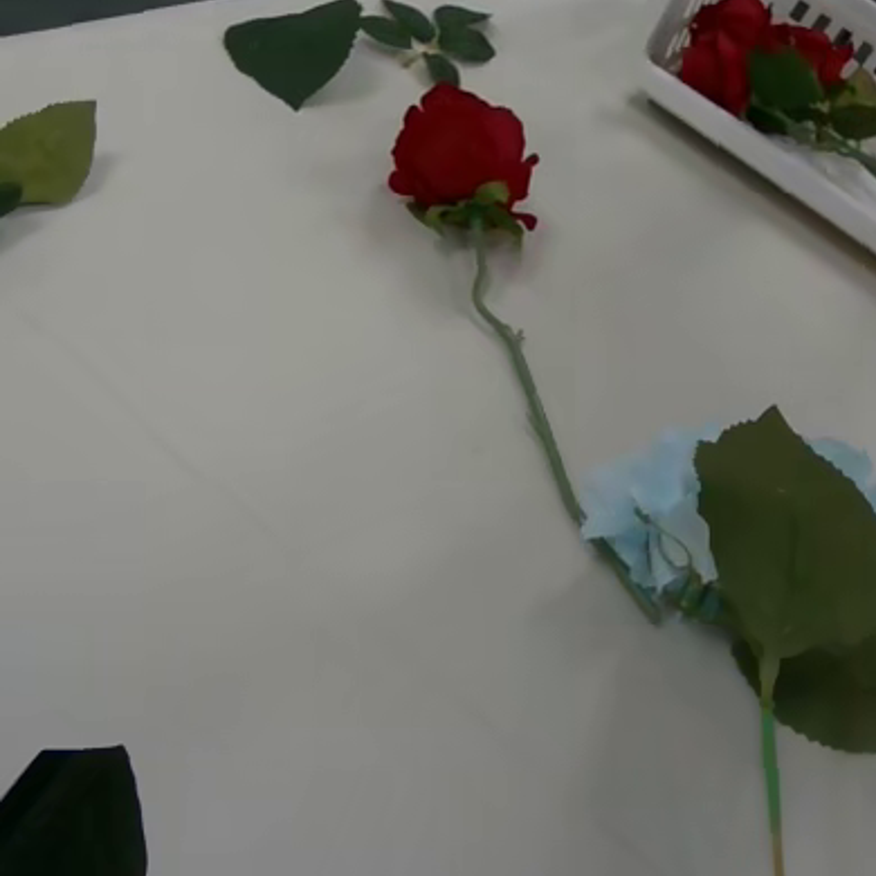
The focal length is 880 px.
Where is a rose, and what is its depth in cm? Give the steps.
Pixel: (450, 144)
Endpoints: (399, 141), (534, 163)
Span in pixels = √((534 − 399)² + (163 − 141)²) = 137 px
Actual span ≈ 7.6 cm
Distance from the camera = focal length × actual span / span in pixels = 880 × 7.6 / 137 = 48.8 cm
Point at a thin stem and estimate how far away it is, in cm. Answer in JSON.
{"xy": [515, 344], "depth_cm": 46.6}
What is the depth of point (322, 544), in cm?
34.4
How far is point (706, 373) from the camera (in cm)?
52.1
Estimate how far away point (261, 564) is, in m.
0.327
